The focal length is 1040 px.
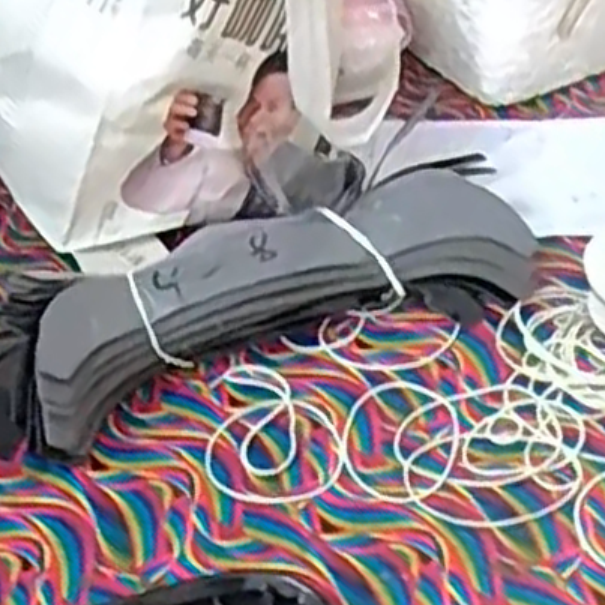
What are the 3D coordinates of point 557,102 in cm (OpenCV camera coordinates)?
(19.3, -15.1, 79.9)

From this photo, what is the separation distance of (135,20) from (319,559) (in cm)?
33.5

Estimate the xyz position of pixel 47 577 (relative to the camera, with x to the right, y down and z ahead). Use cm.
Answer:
(-12.4, 13.3, 50.0)

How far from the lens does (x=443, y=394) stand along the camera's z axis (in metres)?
0.567

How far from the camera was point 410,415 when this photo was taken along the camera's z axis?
21.90 inches

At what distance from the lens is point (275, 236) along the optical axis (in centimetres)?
60.3

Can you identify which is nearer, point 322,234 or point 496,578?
point 496,578

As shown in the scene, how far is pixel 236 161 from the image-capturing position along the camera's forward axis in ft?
2.178

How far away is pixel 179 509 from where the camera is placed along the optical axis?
52.0 centimetres

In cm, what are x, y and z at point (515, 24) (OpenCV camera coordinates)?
(15.3, -19.9, 76.1)

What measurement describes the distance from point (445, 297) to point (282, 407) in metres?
0.124

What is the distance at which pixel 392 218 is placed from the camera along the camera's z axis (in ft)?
2.066

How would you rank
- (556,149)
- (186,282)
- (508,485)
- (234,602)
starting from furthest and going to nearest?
(556,149) → (186,282) → (508,485) → (234,602)

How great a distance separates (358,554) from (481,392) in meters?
0.123

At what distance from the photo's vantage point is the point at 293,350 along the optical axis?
604 millimetres

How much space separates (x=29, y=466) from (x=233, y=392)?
0.117 meters

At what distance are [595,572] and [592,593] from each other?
0.012m

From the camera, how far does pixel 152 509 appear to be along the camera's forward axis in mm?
522

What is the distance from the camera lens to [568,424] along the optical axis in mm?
541

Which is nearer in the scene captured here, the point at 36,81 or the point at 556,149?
the point at 36,81

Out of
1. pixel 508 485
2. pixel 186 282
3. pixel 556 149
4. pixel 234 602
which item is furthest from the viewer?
pixel 556 149

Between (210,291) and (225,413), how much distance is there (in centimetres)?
6.8

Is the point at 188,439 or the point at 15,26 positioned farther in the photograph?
the point at 15,26
